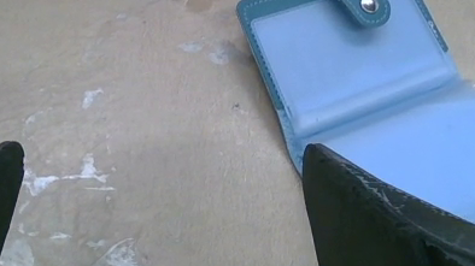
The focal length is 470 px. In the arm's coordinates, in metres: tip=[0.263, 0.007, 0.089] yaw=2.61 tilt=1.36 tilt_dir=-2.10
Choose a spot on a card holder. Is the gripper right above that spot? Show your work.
Card holder: pixel (364, 81)
Going straight down, the gripper lands at: (170, 213)
Offset right in the picture ≈ 0.096 m
Offset up in the picture ≈ 0.060 m
Picture right, in the arm's axes = (cos(yaw), sin(yaw)) = (cos(2.61), sin(2.61)) = (-0.862, 0.507)
Picture up, in the arm's axes = (-sin(yaw), cos(yaw)) = (-0.507, -0.862)
Move = offset right × picture right + offset up × picture up = 0.096 × (-0.862, 0.507) + 0.060 × (-0.507, -0.862) = (-0.113, -0.003) m
Target = tip + move = (0.263, 0.007) + (-0.113, -0.003) = (0.150, 0.004) m
Length of the move = √((-0.113)² + (-0.003)²) = 0.113 m
Lined up (within 0.02 m)? 0.113 ≥ 0.02, so no
